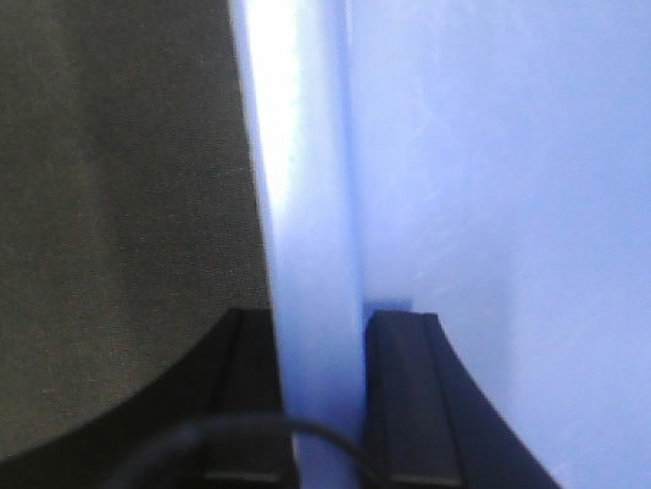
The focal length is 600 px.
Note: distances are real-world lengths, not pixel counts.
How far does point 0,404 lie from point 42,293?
0.194 ft

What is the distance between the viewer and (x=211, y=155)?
11.30 inches

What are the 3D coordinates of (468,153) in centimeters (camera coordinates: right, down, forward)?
(3.3, -2.1, 13.9)

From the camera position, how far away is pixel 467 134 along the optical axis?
0.453 ft

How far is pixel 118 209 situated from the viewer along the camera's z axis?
11.42 inches

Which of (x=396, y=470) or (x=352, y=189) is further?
(x=352, y=189)

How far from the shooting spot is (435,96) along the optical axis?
0.440ft

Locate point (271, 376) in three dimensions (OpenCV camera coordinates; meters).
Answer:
(-0.008, 0.020, 0.093)

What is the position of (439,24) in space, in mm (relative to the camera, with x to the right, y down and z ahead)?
(25, -48, 130)

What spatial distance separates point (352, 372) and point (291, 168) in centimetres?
3.5

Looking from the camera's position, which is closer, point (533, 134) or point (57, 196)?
point (533, 134)

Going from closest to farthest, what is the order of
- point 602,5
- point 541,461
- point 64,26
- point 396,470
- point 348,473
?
1. point 396,470
2. point 348,473
3. point 602,5
4. point 541,461
5. point 64,26

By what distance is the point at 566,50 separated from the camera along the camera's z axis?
13.4 cm

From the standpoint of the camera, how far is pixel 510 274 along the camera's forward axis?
0.150 metres

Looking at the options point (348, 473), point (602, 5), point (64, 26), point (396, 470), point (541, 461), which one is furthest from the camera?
point (64, 26)

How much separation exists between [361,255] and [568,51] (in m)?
0.065

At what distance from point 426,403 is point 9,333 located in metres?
0.266

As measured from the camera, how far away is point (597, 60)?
0.442ft

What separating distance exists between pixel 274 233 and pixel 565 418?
4.30 inches

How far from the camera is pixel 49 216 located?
0.288m

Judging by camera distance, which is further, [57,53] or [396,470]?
[57,53]

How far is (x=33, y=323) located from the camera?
0.965 feet

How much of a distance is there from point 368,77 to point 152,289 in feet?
0.647
